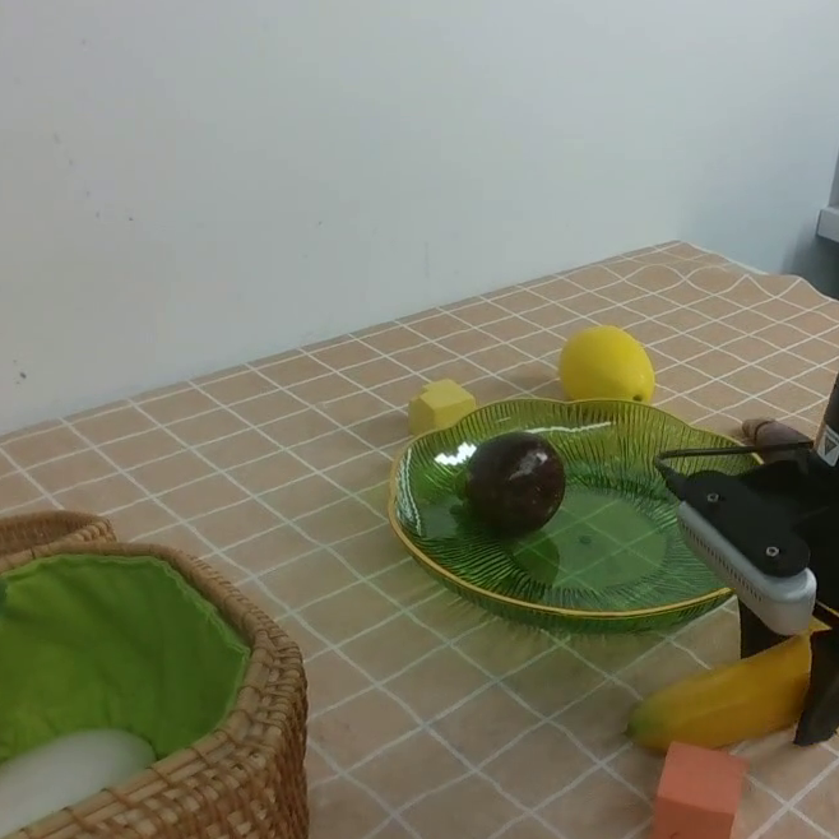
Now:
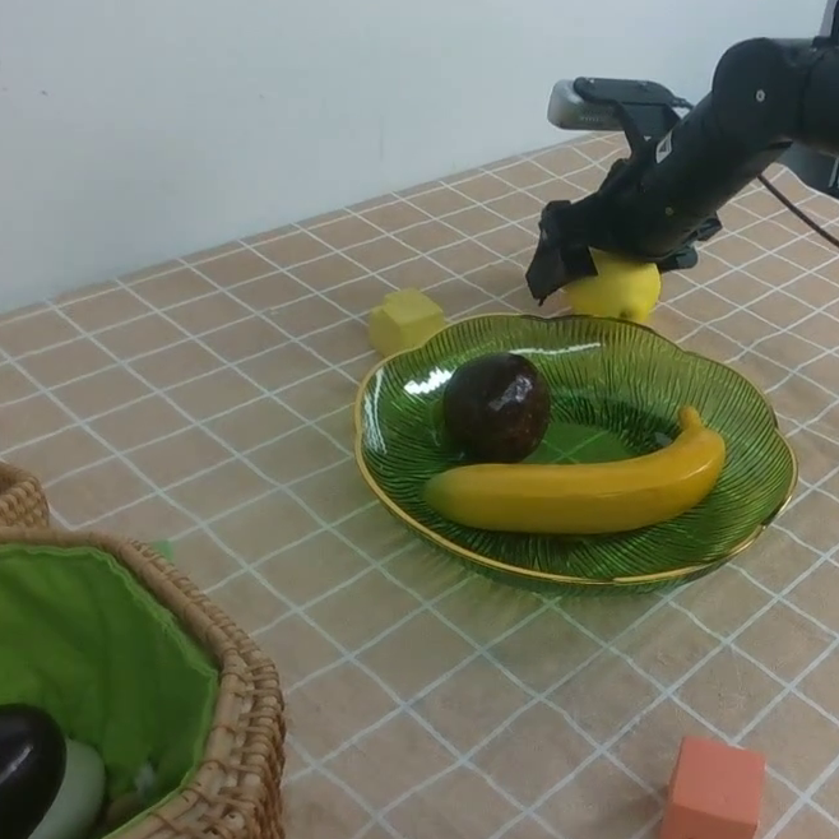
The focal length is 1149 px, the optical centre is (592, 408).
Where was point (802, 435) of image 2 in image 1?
hidden
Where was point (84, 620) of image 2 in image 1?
[143, 620]
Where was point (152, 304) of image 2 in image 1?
[218, 401]
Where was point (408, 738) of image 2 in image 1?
[426, 752]
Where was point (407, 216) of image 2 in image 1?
[448, 325]
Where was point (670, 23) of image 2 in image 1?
[690, 153]
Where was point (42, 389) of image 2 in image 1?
[120, 470]
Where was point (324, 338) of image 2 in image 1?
[369, 426]
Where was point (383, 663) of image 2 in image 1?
[407, 690]
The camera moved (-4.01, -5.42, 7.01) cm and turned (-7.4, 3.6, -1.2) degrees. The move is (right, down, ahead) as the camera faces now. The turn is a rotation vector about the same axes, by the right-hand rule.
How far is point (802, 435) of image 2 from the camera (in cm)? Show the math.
In image 1: hidden, so can't triangulate
Depth ≈ 77.2 cm
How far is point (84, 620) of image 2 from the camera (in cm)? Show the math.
In image 1: (143, 620)
Lens distortion: small
Corrected for the turn = (143, 620) rotated by (7.4, -3.6, 1.2) degrees = (62, 463)
Disparity in y = 463 - 620 = -157 px
Pixels from centre = 463 - 408 = 55 px
Depth = (focal length * move down - pixels from centre * move ahead) / disparity = (1149 * (-5.42) - 55 * 7.01) / (-157) = (-6227.58 - 385.55) / (-157) = -6613.13 / (-157) = 42.1 cm
